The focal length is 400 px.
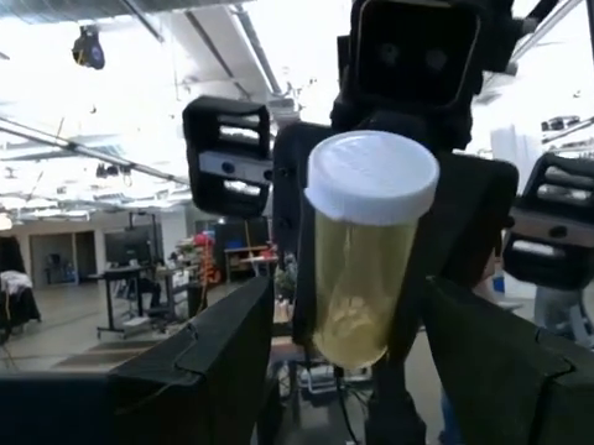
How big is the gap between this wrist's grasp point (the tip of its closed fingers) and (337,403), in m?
2.592

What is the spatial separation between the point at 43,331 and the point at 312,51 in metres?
4.812

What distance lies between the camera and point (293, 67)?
13.311ft

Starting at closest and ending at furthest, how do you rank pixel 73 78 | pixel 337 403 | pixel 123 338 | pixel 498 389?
pixel 498 389, pixel 337 403, pixel 73 78, pixel 123 338

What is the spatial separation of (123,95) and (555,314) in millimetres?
4454

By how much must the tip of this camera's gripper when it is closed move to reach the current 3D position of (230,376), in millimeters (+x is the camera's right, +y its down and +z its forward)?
(-27, 5, -43)

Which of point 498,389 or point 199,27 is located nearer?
point 498,389

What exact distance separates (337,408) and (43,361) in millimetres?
3304

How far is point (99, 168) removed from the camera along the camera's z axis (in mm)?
5355

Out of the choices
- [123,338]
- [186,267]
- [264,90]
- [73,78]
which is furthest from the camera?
[186,267]

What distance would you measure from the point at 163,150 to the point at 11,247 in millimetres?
2105

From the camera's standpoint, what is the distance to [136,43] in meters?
3.682

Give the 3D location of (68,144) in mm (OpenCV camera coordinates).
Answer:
(-2687, -928, 4871)

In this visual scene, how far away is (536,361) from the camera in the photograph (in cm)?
6.1

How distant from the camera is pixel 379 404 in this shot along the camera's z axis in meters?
0.586

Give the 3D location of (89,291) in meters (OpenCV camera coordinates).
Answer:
(-3.035, 1.011, 6.034)

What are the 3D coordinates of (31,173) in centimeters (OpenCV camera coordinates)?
(-328.9, -60.7, 514.2)

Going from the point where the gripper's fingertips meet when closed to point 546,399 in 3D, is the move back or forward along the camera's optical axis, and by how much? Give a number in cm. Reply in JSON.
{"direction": "back", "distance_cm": 5.2}

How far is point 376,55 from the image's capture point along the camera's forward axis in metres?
0.158

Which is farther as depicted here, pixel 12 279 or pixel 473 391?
pixel 12 279

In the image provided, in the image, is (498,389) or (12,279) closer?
(498,389)

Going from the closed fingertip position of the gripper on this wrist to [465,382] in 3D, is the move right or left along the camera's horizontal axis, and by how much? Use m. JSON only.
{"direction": "right", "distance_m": 0.018}

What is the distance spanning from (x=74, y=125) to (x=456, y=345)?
17.665 feet

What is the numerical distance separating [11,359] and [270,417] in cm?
356.4

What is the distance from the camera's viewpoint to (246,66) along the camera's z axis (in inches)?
165.82

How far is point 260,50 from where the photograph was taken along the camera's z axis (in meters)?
3.690

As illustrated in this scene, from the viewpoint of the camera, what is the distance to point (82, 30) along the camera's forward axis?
10.905 ft
